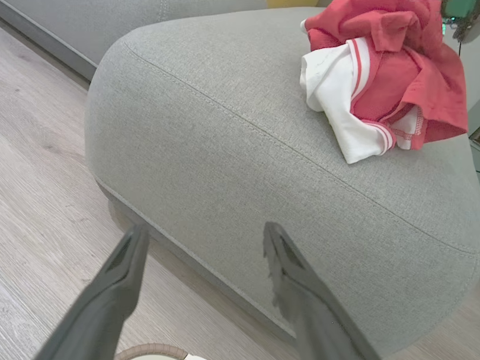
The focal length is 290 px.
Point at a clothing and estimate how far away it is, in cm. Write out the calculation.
Location: (387, 93)
Endpoints: (302, 87), (456, 55)
Size in pixels = sqrt((456 - 302)**2 + (87 - 55)**2) = 157 px
True size ~ 15.6 cm
Distance from the camera = focal length * true size / size in pixels = 290 * 15.6 / 157 = 28.8 cm
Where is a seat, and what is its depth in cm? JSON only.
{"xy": [252, 140], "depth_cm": 31.8}
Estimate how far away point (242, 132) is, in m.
0.321
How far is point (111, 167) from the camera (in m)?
0.445
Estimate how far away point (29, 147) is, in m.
0.641
